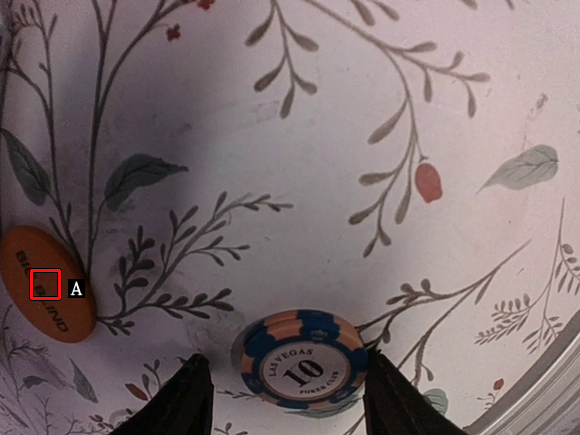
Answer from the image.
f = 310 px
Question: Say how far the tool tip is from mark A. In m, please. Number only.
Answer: 0.090

